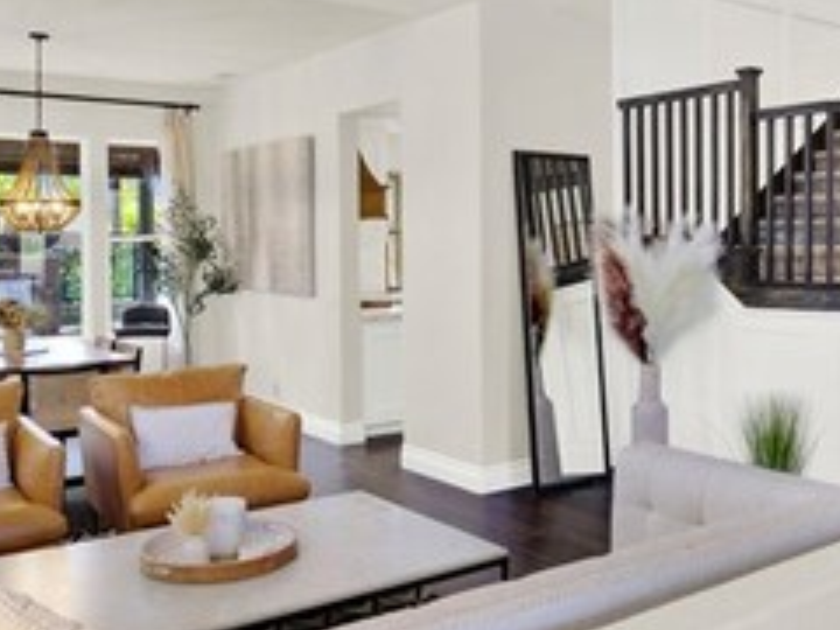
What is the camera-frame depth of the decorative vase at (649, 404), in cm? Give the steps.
Opposite edges: (650, 364), (649, 444)
True size parallel to the image plane ≈ 33.7 cm
Size in pixels = √((650 − 649)² + (444 − 364)²) = 80 px
Focal length ≈ 1010 px
Distance = focal length × true size ÷ size in pixels = 1010 × 33.7 ÷ 80 = 425.5 cm
